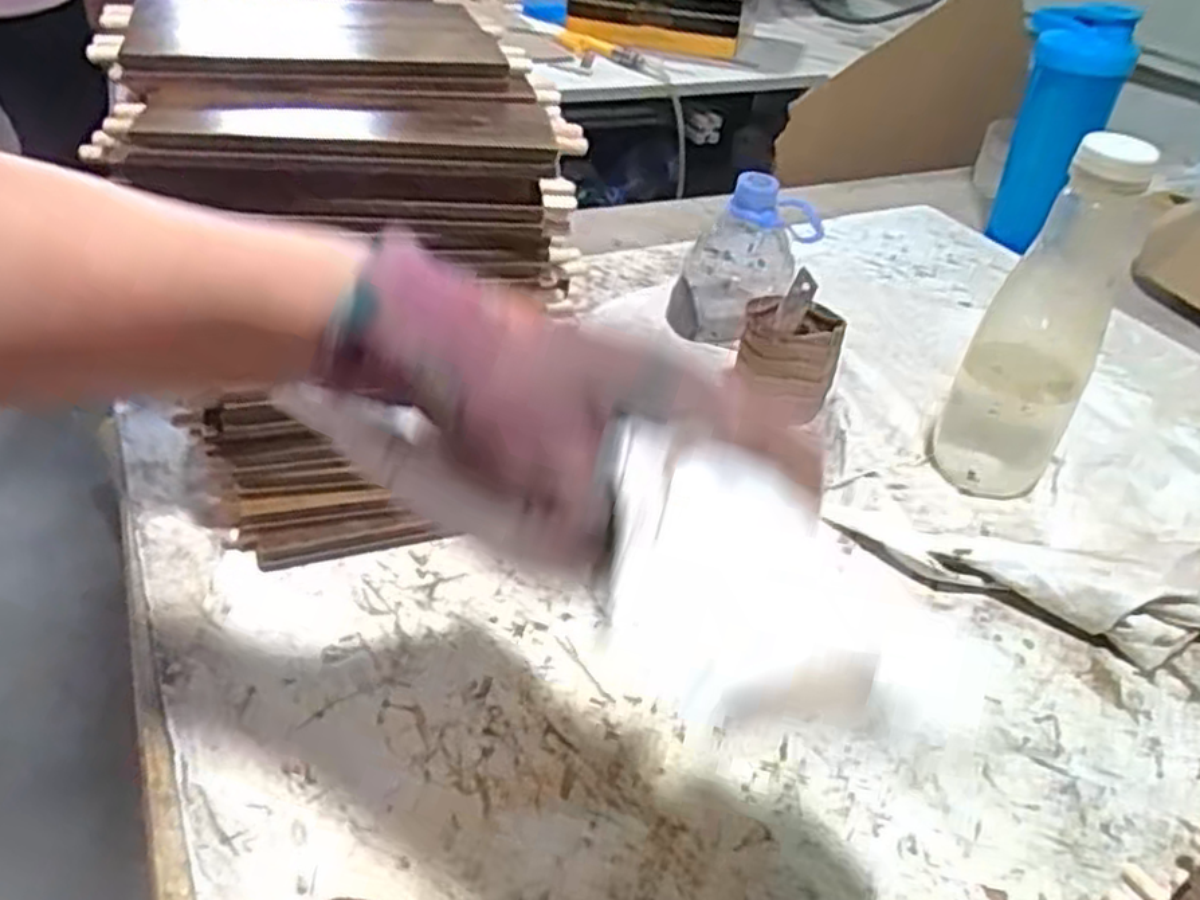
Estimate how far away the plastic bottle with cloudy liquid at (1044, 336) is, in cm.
57.0
